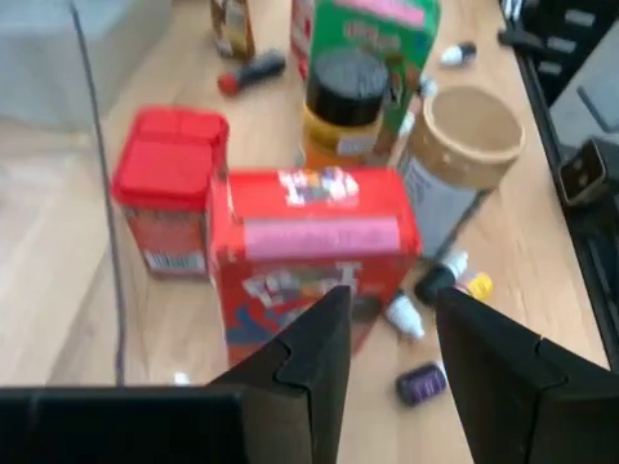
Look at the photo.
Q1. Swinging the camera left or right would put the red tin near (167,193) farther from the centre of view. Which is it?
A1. Right.

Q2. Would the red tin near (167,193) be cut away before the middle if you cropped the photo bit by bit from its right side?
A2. No.

